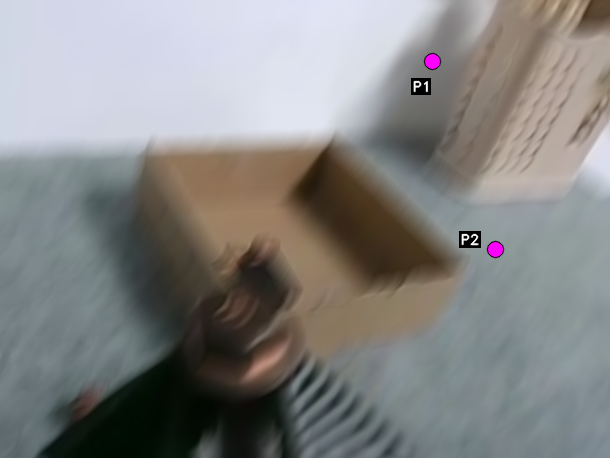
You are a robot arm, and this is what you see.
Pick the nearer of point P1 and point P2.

point P2

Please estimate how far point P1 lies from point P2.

22 cm

